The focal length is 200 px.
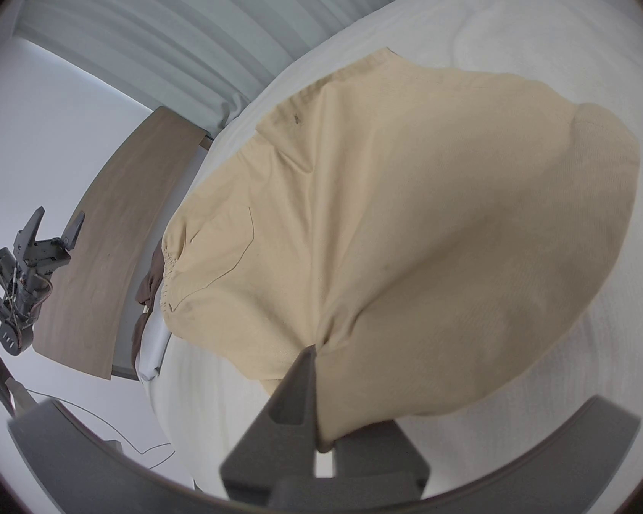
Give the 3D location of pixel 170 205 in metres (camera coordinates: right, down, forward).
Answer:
(-0.810, -0.264, 0.882)

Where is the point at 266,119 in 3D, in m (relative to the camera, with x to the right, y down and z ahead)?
(-0.051, -0.126, 0.155)

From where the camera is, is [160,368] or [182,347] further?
[160,368]

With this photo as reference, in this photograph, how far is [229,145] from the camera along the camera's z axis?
1.997 ft

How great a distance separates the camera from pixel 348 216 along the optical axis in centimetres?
13.4

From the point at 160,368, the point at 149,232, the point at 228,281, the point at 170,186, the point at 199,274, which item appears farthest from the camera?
the point at 170,186

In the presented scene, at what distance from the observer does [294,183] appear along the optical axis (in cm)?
16.9

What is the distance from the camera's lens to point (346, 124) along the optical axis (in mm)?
141

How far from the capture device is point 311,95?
156mm

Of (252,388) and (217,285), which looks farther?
(217,285)

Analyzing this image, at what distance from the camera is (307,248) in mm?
144

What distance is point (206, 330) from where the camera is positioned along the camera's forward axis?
0.204 m

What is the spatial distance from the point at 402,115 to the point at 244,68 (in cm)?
123.0

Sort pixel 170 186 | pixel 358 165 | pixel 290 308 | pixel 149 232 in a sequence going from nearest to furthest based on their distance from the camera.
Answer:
1. pixel 358 165
2. pixel 290 308
3. pixel 149 232
4. pixel 170 186

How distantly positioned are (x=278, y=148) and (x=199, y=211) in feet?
0.504

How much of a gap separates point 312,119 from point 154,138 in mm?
1300

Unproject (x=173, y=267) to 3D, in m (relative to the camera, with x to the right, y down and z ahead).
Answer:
(-0.246, 0.020, 0.282)

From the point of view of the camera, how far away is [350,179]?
5.22 inches

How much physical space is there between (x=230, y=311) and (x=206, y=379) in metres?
0.106

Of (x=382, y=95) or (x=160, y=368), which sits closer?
(x=382, y=95)

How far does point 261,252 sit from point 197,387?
195mm

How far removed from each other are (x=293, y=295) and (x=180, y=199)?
3.702ft

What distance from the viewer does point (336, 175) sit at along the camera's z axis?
131mm
